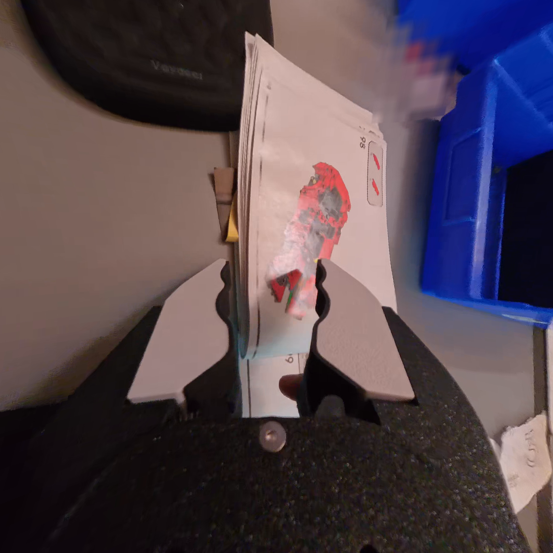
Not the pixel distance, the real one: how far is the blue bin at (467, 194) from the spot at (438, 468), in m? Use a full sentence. A straight line from the blue bin at (467, 194) to the spot at (438, 468) would be 0.211 m long.
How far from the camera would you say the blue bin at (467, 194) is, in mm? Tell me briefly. The depth of the blue bin at (467, 194) is 186 mm.
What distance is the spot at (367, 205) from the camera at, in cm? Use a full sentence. The estimated depth of the spot at (367, 205) from the camera is 19.7 cm.
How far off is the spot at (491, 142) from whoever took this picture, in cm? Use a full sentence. From where the picture was taken, the spot at (491, 142) is about 18.8 cm away.
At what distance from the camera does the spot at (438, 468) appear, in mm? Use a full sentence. Measured from the camera, the spot at (438, 468) is 48 mm away.
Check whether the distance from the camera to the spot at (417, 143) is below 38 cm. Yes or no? yes
